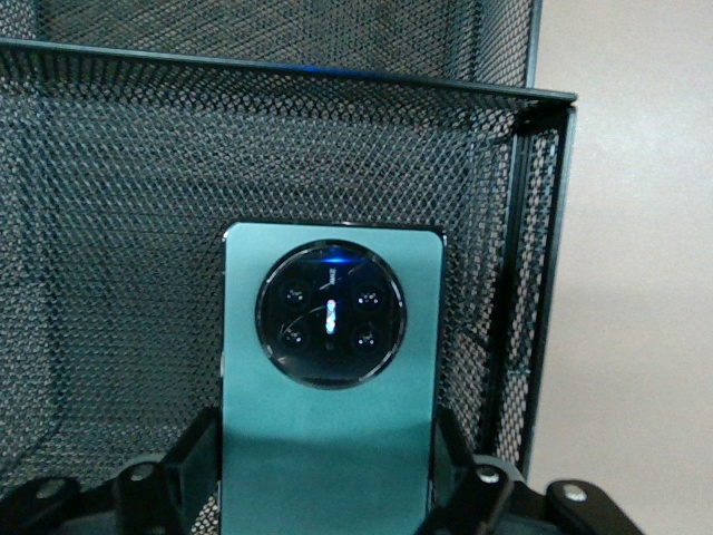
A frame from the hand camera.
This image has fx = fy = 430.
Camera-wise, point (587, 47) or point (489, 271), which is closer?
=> Point (489, 271)
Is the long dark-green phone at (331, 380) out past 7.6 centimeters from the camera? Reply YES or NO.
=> YES
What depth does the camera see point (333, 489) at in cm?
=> 14.2 centimeters
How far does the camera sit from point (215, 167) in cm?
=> 26.3 centimeters
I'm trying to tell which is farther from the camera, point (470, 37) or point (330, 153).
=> Point (330, 153)
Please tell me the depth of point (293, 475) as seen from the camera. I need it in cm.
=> 14.0 centimeters
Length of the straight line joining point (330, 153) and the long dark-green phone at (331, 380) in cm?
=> 16.9 centimeters
